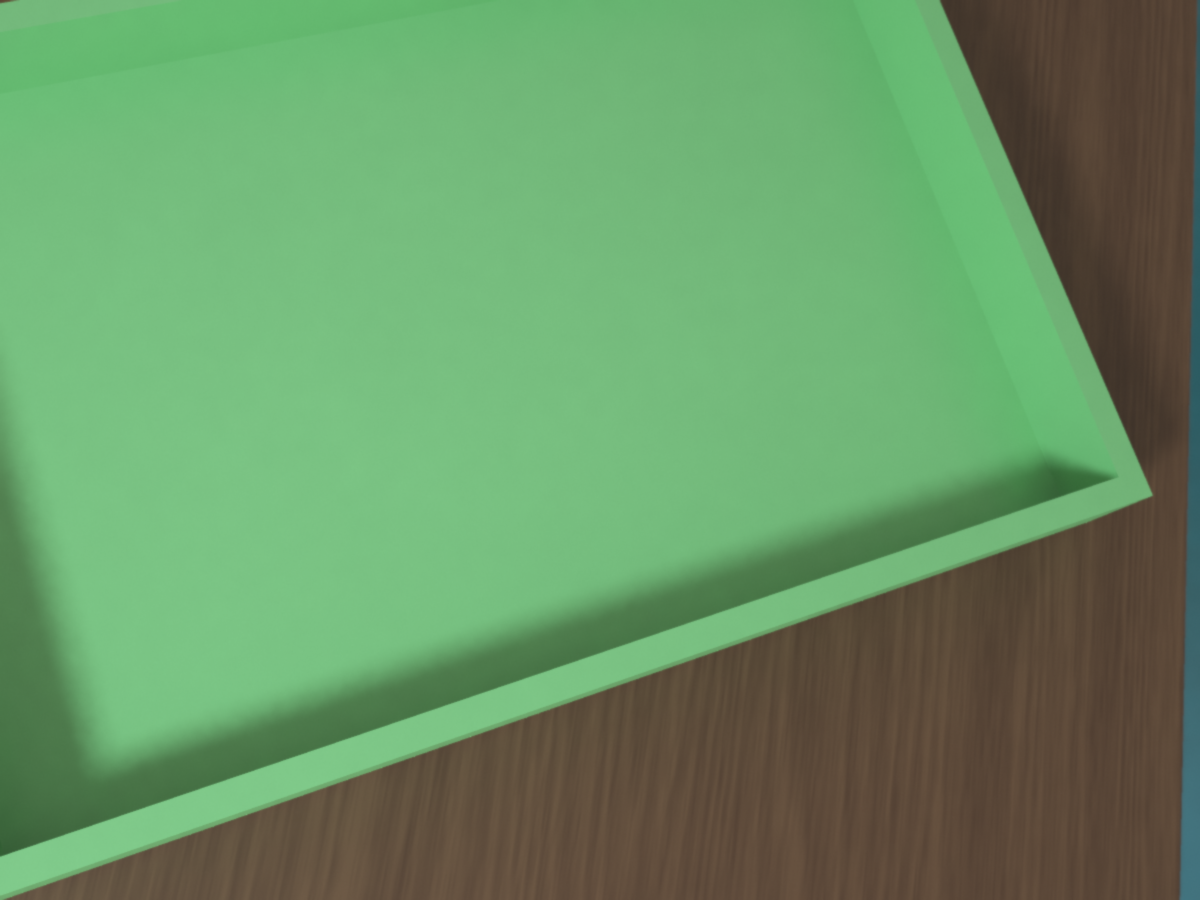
distance between the surface at <414, 745> and the surface at <1025, 790>:
166 millimetres
distance between the surface at <281, 278> and the surface at <46, 817>:
139 millimetres
distance between the surface at <367, 372> and the surface at <1102, 65>:
251 millimetres
